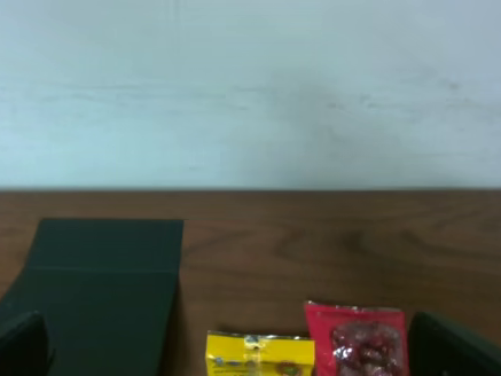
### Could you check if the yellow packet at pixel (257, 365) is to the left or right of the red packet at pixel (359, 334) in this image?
Left

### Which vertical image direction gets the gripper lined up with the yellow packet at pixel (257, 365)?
Down

